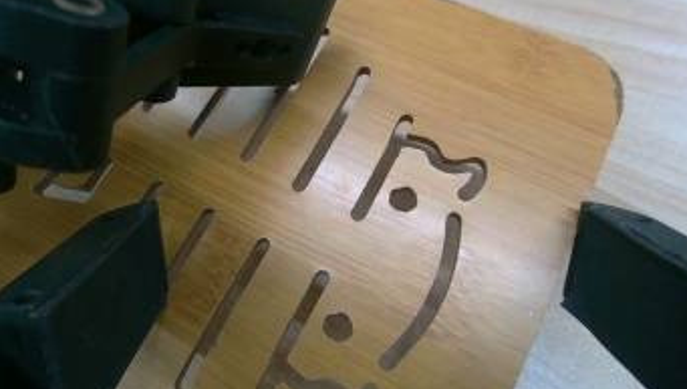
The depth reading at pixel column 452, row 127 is 9.2 cm.
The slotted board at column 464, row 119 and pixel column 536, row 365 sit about 8.6 cm from each other.
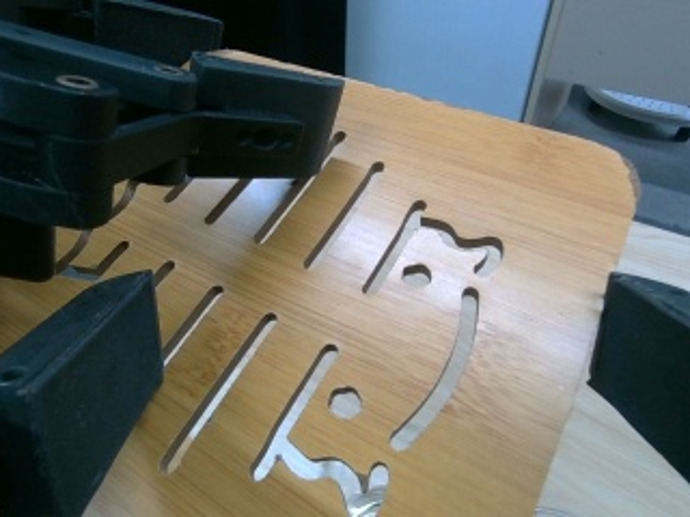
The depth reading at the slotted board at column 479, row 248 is 9.4 cm.
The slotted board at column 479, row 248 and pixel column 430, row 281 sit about 1.2 cm from each other.
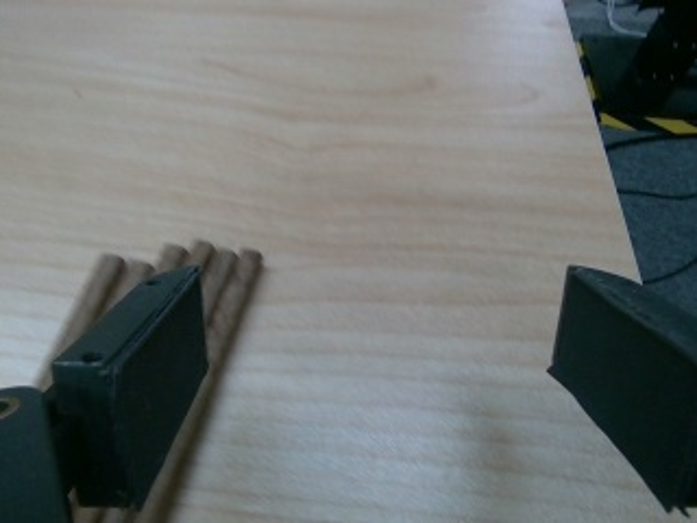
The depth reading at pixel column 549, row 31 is 21.9 cm.
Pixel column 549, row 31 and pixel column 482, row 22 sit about 3.1 cm from each other.
